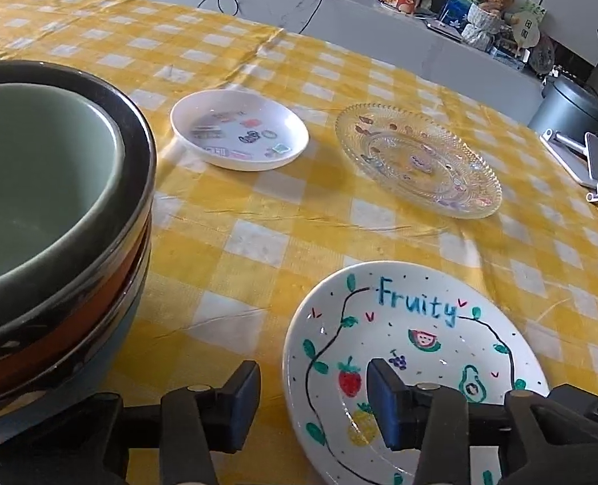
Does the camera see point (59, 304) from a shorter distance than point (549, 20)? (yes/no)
yes
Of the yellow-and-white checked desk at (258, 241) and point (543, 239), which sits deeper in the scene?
point (543, 239)
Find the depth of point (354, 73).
approx. 0.466 m
